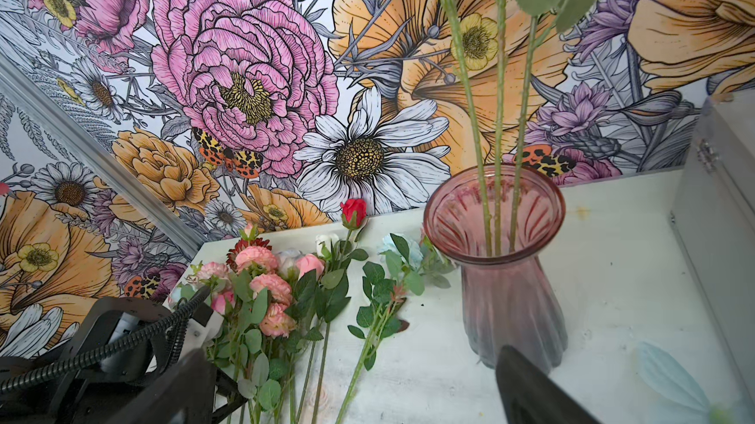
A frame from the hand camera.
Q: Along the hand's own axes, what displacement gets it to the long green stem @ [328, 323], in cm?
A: Move the gripper 4.0 cm to the left, 30.3 cm down and 27.5 cm forward.
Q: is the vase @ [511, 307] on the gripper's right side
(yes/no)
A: yes
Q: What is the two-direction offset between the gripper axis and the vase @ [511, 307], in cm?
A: To center the vase @ [511, 307] on the tool axis, the gripper moves 13.7 cm to the right and 10.4 cm down.
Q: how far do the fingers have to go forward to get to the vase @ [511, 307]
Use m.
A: Roughly 0.121 m ahead of the tips.
